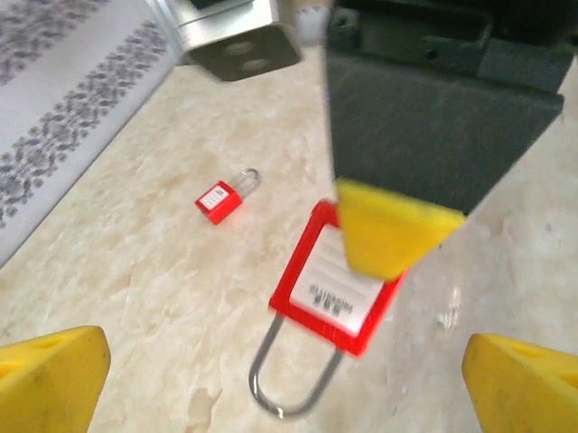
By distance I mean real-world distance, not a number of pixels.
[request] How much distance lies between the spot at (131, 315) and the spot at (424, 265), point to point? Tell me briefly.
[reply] It's about 0.308 m.
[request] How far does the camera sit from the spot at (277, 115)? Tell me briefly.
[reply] The depth is 0.535 m.
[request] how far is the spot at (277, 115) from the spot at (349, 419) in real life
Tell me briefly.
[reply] 0.414 m or so.
